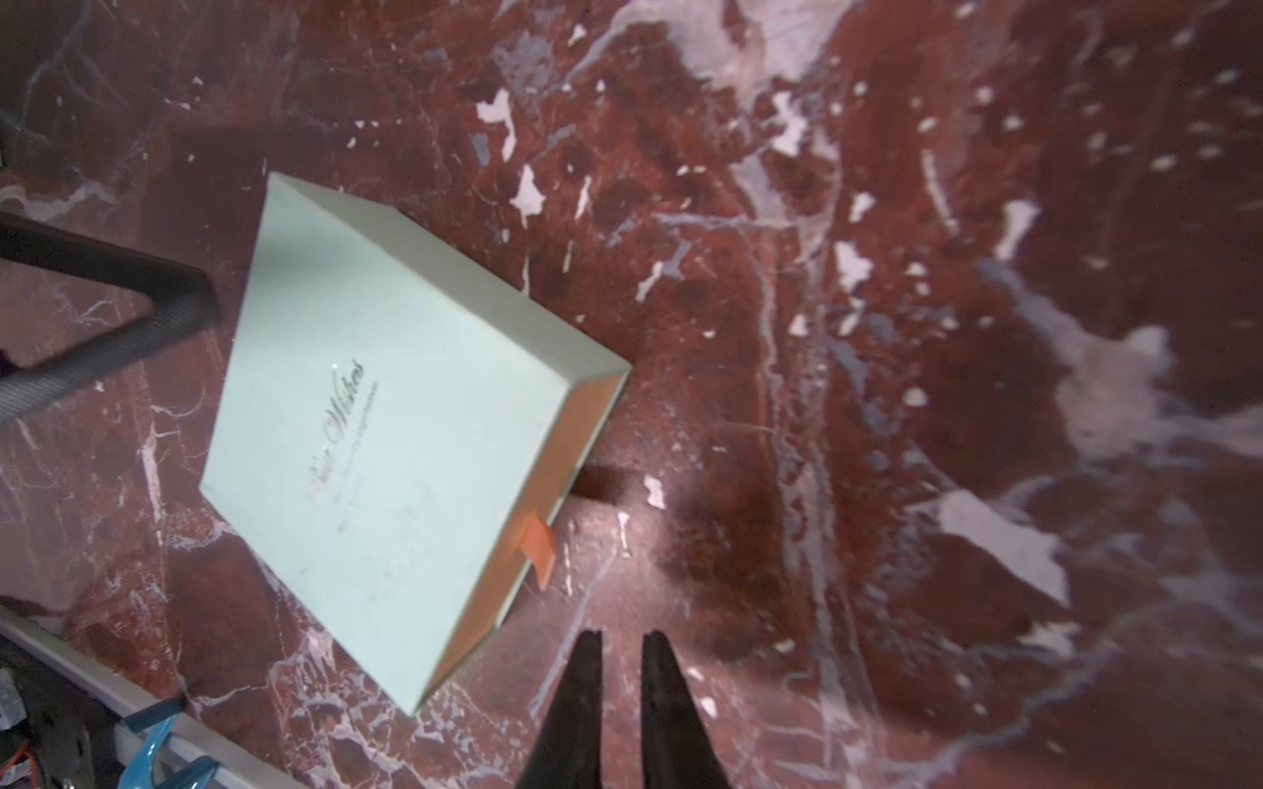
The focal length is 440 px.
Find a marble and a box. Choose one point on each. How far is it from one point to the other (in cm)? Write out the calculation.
Marble: pixel (901, 225), depth ≈ 9.2 cm
Box: pixel (414, 406), depth ≈ 9.9 cm
Offset across the image ≈ 11.0 cm
Depth offset = 9.9 − 9.2 = 0.7 cm
Straight-line distance = √(offset across the image² + depth offset²) = √(11.0² + 0.7²) = 11.0 cm
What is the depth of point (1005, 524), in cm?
9.1
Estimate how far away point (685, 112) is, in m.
0.10
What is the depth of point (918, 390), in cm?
9.4
